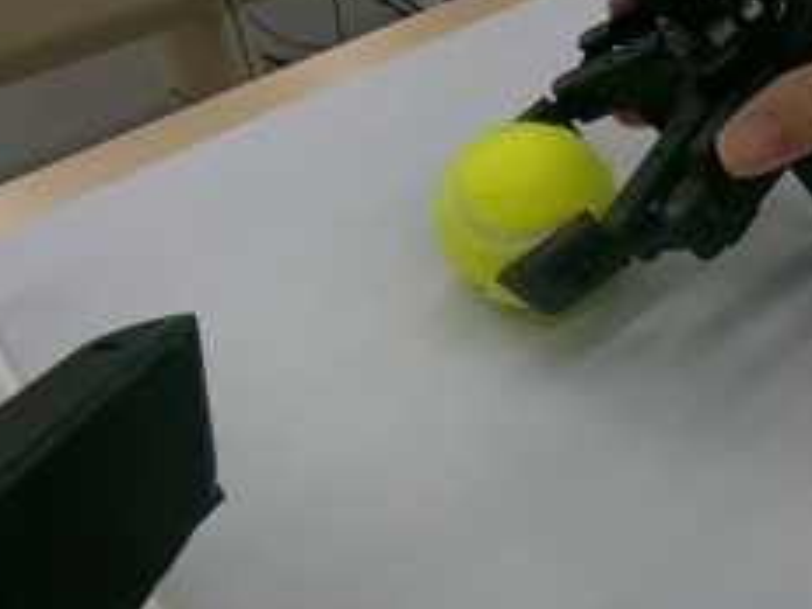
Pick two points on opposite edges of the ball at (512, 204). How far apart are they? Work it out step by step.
Actual span ≈ 6.3 cm
Opposite edges: (458, 270), (574, 130)
Span in the image = √((574 − 458)² + (270 − 130)²) = 182 px
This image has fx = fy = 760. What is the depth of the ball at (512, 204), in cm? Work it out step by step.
Depth = focal length × actual span ÷ span in the image = 760 × 6.3 ÷ 182 = 26.3 cm
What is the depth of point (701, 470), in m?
0.230
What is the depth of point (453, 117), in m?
0.420
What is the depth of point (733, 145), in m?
0.208
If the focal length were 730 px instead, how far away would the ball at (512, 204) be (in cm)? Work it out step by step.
Depth = focal length × actual span ÷ span in the image = 730 × 6.3 ÷ 182 = 25.3 cm
